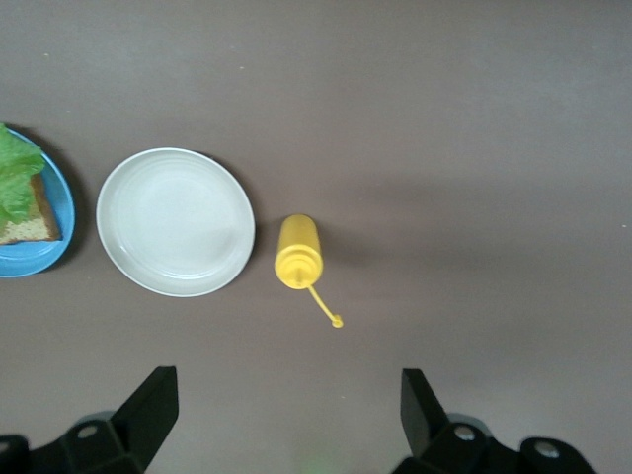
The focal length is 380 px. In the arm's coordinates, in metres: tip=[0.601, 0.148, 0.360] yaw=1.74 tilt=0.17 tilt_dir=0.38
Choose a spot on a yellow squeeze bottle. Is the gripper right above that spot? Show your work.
Yellow squeeze bottle: at (299, 259)
Going straight down, the gripper lands at: (297, 207)
Gap right in the image ≈ 0.002 m
Gap up in the image ≈ -0.023 m
Image right, in the arm's axes = (cos(yaw), sin(yaw)) = (cos(1.74), sin(1.74)) = (-0.168, 0.986)
Image up, in the arm's axes = (-sin(yaw), cos(yaw)) = (-0.986, -0.168)
Move = gap right × image right + gap up × image up = 0.002 × (-0.168, 0.986) + (-0.023) × (-0.986, -0.168) = (0.022, 0.006) m
New position = tip + move = (0.601, 0.148) + (0.022, 0.006) = (0.623, 0.154) m
Length of the move = √(0.022² + 0.006²) = 0.023 m
Lined up (within 0.02 m)? 0.023 ≥ 0.02, so no
